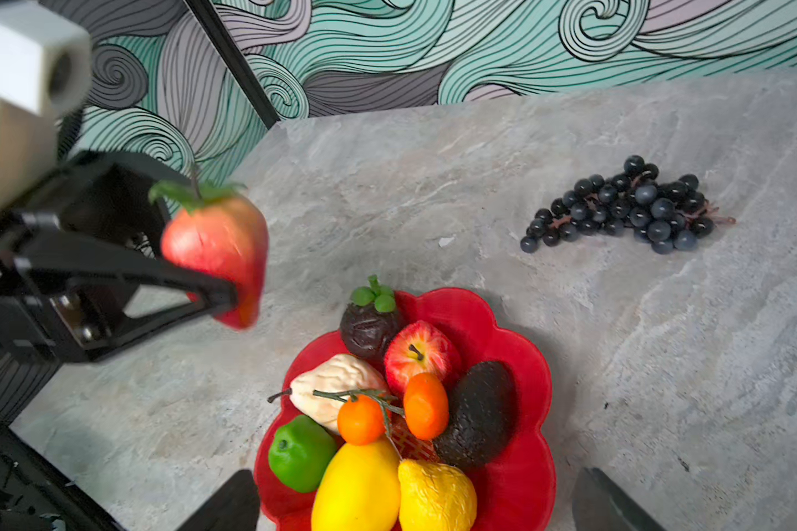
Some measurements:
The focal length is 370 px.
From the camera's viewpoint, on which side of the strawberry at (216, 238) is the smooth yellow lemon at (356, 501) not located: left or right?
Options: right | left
left
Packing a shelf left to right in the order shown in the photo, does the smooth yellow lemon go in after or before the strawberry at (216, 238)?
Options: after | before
after
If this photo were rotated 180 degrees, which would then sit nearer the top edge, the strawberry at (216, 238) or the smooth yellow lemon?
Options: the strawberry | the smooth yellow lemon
the smooth yellow lemon
